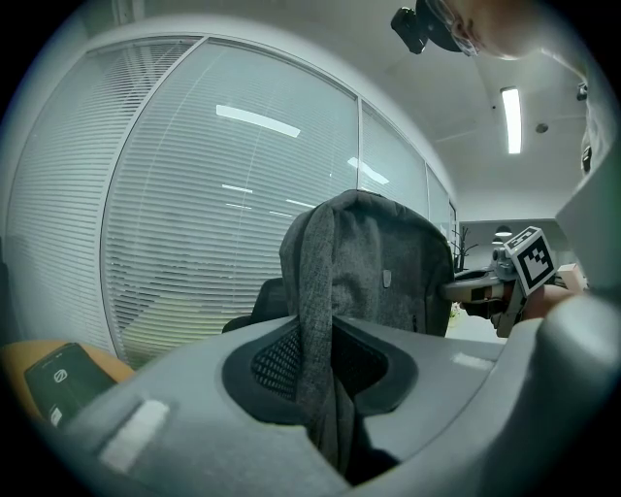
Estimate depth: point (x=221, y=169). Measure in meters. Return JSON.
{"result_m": 0.437}
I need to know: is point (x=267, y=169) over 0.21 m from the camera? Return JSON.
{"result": true}
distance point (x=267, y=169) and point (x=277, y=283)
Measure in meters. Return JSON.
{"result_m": 0.428}
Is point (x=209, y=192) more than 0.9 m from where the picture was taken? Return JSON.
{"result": false}
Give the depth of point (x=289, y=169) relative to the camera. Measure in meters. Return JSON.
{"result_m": 0.560}
